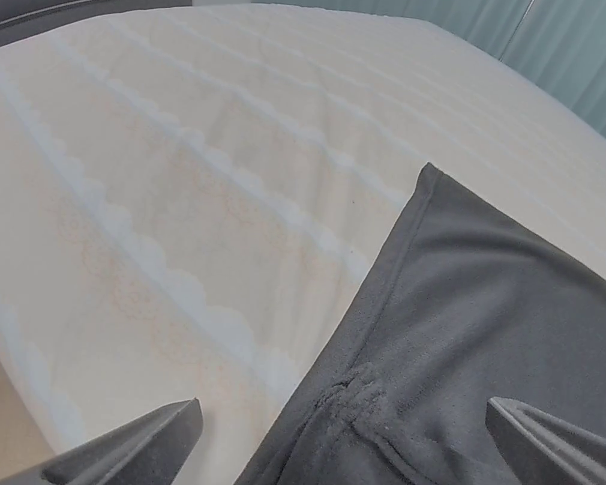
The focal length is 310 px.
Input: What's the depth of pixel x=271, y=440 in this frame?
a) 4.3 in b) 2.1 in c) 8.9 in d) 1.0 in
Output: a) 4.3 in
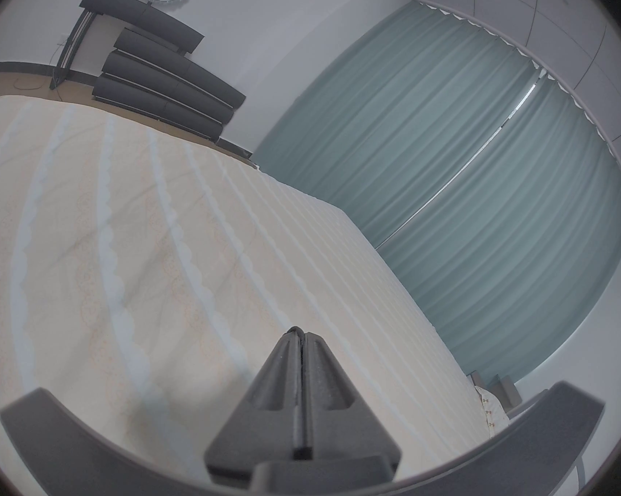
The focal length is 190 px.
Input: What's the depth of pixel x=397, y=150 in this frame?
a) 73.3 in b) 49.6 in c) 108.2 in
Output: b) 49.6 in
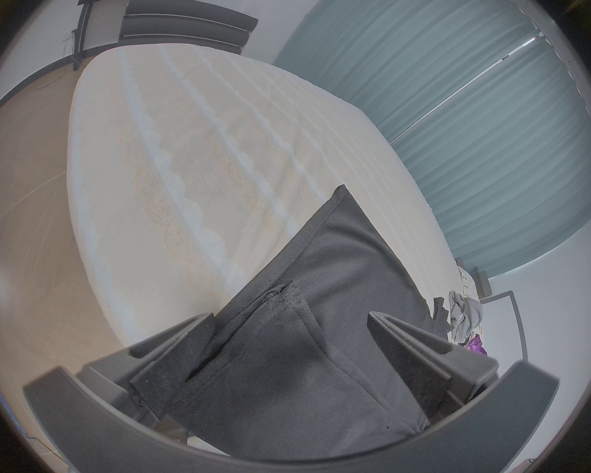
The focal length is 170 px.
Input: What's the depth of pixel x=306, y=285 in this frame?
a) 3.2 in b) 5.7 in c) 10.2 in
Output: b) 5.7 in
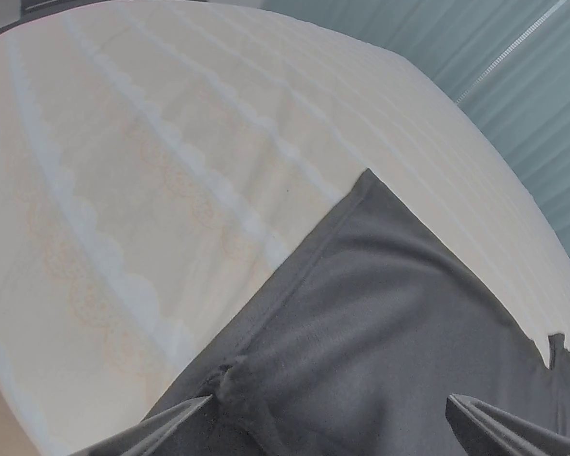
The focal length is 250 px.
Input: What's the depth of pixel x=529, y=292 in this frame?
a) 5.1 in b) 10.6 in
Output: b) 10.6 in
